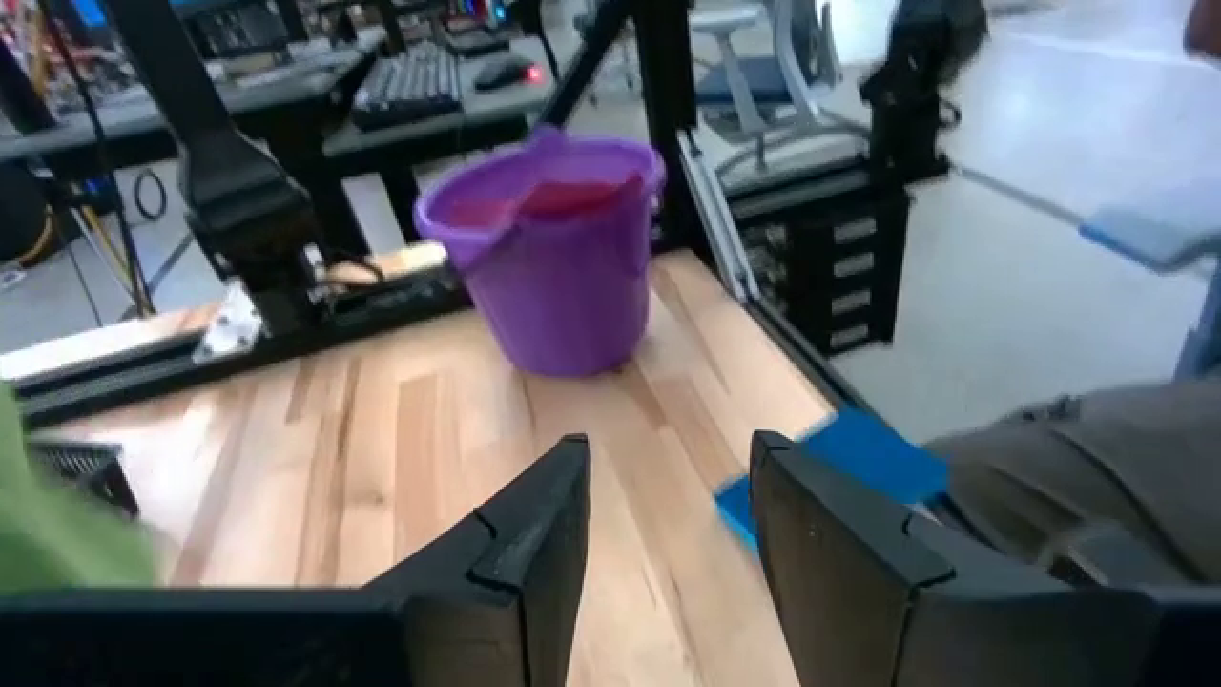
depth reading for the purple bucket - 37.3 centimeters
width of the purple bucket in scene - 14.8 centimeters
